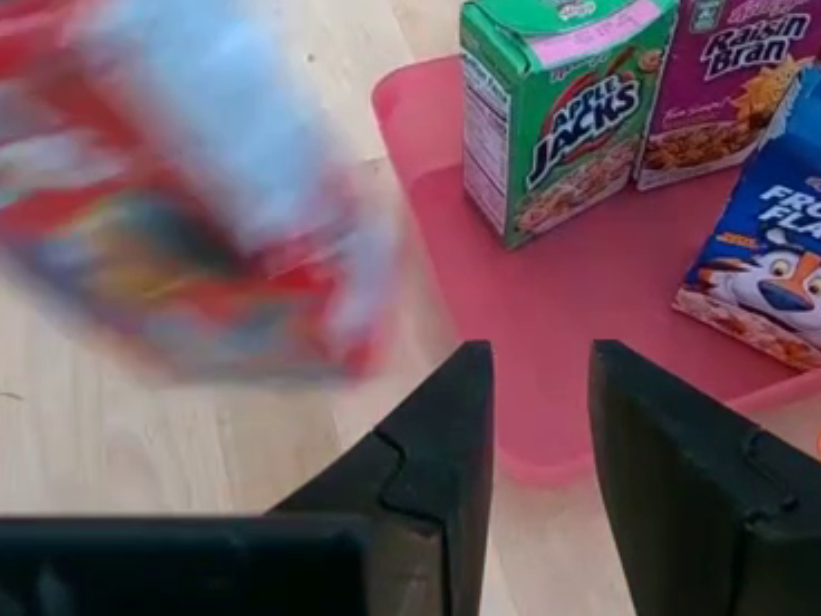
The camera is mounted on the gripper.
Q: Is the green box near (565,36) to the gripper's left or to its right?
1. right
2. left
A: 1.
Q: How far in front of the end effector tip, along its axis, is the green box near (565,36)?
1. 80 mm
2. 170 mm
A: 2.
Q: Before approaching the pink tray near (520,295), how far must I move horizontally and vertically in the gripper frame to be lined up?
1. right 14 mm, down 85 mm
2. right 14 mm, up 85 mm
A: 1.
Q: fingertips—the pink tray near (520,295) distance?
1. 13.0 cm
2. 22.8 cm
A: 2.
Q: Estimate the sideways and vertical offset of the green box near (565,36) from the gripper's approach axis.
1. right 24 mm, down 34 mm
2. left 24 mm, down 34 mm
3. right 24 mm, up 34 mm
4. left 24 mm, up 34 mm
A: 3.
